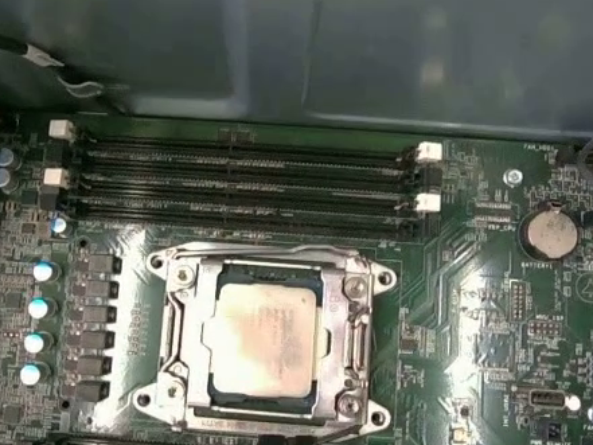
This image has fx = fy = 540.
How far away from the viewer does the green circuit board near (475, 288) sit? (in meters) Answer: 0.223
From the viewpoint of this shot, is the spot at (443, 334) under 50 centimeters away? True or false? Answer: True
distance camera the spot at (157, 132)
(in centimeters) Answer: 22.7
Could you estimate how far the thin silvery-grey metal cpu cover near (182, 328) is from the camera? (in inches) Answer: 8.2
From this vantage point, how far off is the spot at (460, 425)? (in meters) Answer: 0.212
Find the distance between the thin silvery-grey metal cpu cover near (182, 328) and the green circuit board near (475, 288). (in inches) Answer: 4.7
